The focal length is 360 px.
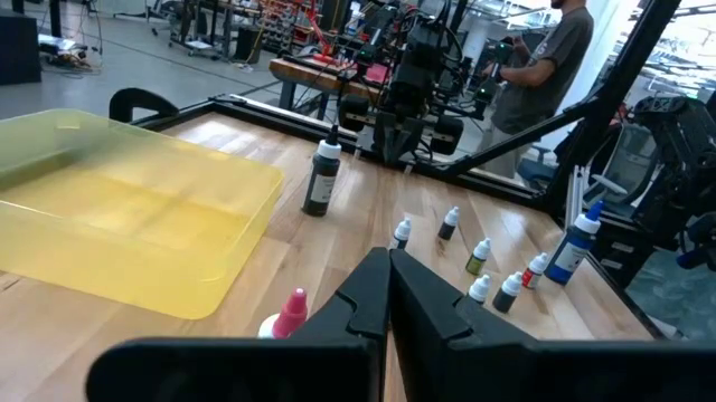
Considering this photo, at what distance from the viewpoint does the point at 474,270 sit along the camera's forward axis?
0.444 m

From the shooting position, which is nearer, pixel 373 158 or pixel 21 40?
pixel 373 158

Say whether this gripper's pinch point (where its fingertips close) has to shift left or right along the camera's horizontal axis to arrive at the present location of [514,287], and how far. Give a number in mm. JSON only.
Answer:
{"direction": "right", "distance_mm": 154}

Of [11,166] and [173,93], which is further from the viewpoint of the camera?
[173,93]

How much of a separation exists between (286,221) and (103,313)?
20.4 cm

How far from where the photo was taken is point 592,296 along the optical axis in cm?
47.7

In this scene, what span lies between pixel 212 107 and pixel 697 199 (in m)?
1.030

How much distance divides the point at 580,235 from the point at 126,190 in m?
0.550

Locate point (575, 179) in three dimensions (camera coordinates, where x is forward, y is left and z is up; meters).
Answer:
(0.686, -0.410, 0.048)

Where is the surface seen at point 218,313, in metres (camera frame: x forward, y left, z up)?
(0.286, 0.113, -0.087)

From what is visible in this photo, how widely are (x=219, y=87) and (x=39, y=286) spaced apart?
352.5 cm

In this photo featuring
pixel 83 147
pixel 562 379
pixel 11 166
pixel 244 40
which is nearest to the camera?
pixel 562 379

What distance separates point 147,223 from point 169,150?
0.096 metres

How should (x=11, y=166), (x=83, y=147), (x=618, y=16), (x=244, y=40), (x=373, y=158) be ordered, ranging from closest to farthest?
(x=11, y=166) → (x=83, y=147) → (x=373, y=158) → (x=618, y=16) → (x=244, y=40)

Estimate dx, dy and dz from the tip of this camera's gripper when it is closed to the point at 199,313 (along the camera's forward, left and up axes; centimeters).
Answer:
(16.6, 13.3, -6.4)

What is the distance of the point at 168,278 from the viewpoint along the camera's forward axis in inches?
10.34

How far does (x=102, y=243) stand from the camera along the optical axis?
0.251 meters

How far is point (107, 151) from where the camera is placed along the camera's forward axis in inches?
15.90

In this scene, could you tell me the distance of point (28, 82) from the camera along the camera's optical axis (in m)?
2.721

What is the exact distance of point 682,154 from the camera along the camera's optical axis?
0.791 meters

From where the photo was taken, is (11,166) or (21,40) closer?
(11,166)

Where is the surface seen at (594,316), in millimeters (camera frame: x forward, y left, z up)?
(433, -282, -136)

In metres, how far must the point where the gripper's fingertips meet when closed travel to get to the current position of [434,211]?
0.482

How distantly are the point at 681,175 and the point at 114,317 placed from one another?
1021 millimetres

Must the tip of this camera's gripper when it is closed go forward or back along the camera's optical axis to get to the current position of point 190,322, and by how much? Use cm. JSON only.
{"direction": "forward", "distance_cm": 16.4}

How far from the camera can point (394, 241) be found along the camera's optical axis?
1.447 feet

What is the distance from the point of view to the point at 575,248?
0.474m
